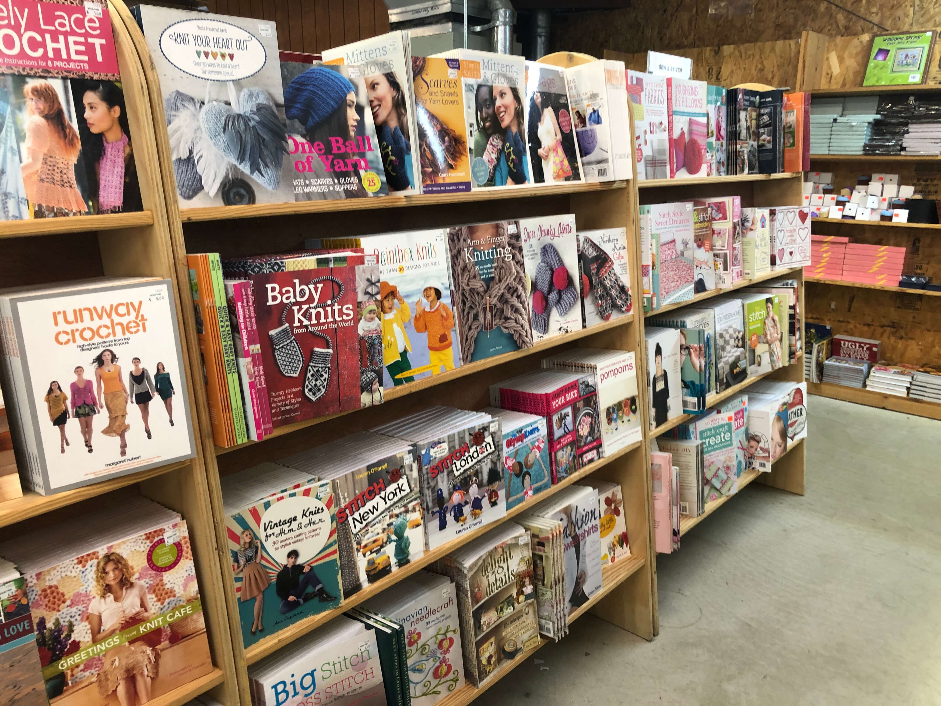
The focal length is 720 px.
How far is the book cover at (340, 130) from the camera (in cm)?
153.0
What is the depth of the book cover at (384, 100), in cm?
167.2
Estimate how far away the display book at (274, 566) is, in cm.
154.7
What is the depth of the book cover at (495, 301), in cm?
194.1
